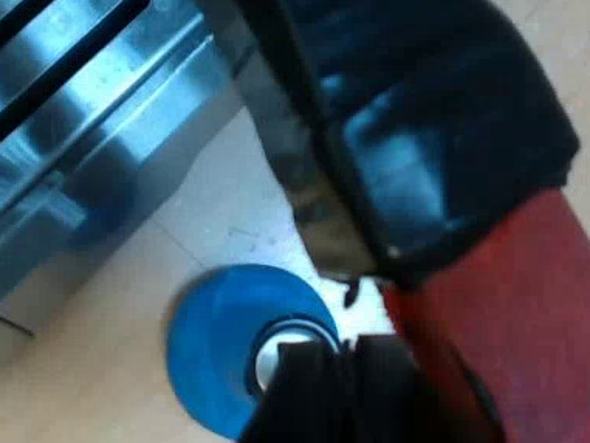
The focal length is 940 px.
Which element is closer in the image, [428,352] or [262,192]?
[428,352]

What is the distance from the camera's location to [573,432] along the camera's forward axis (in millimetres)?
98

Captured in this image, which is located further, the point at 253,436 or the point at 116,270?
the point at 116,270

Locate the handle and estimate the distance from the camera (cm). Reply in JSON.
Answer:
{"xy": [439, 96], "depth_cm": 9.5}

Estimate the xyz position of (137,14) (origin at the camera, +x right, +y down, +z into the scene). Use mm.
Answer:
(-38, -49, 225)

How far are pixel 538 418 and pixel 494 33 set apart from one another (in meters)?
0.040

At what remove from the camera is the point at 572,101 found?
308 millimetres

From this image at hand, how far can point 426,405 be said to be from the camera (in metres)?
0.095

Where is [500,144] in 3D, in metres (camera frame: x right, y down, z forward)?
(0.021, -0.008, 0.096)

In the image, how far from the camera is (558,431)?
0.098 meters

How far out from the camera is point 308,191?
3.98 inches

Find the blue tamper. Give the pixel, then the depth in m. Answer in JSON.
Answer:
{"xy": [217, 349], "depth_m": 0.259}

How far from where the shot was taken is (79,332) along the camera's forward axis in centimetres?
27.0

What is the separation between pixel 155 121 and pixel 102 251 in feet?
0.137

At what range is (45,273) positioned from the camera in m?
0.227

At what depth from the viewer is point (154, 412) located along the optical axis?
272 millimetres

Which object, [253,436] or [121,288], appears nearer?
[253,436]

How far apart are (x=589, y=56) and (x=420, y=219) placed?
240 millimetres

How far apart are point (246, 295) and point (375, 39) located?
17.4 centimetres

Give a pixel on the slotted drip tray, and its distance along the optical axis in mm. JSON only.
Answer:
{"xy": [6, 33], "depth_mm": 218}
